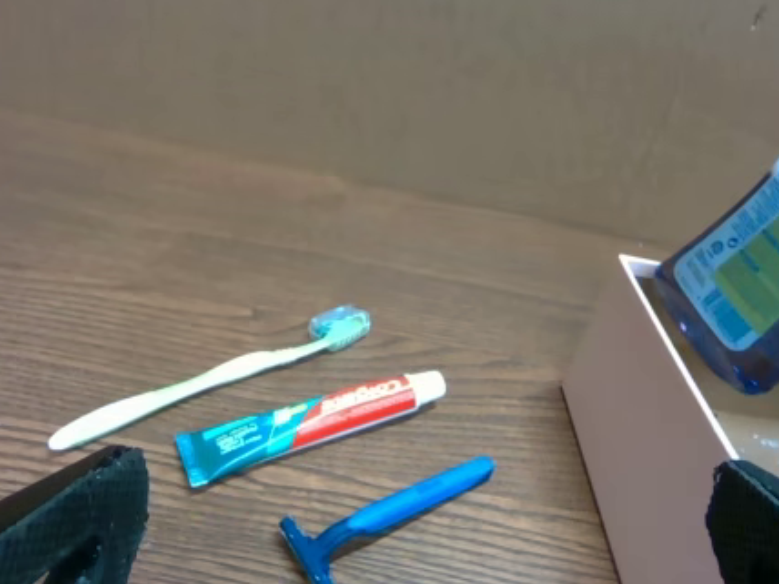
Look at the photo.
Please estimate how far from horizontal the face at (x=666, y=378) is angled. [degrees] 89
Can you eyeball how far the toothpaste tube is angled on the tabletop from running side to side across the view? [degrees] 25
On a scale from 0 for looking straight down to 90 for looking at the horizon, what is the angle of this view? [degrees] 57
